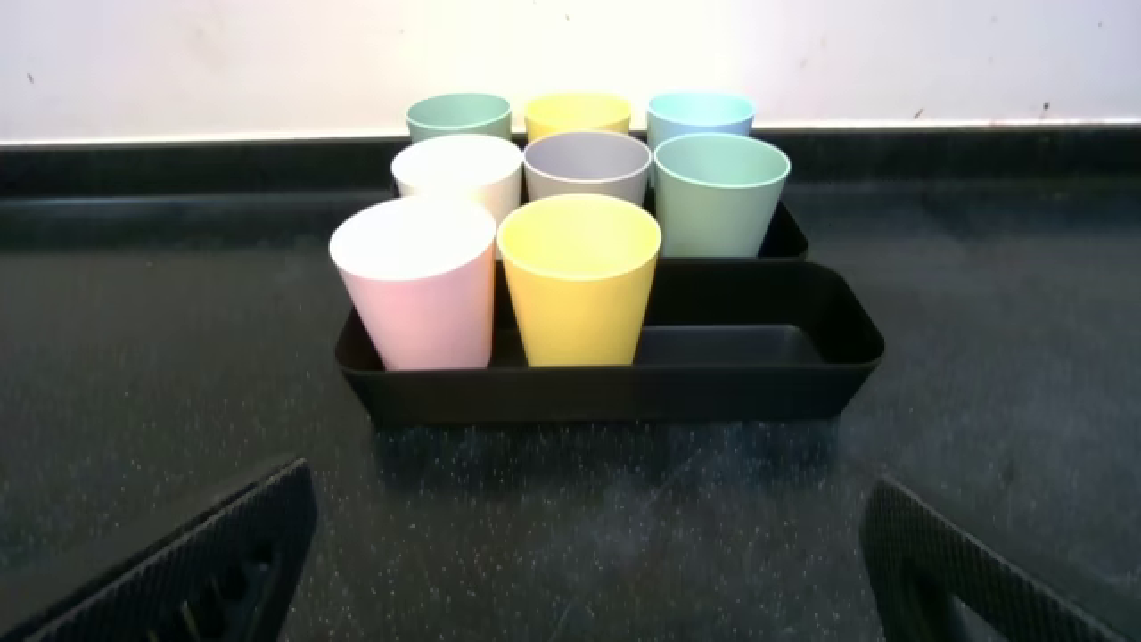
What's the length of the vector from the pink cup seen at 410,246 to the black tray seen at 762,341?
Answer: around 8.0 inches
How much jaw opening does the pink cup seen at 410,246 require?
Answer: around 2.6 inches
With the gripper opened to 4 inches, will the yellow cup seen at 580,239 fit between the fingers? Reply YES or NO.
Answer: YES
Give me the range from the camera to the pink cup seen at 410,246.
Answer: around 11.4 inches
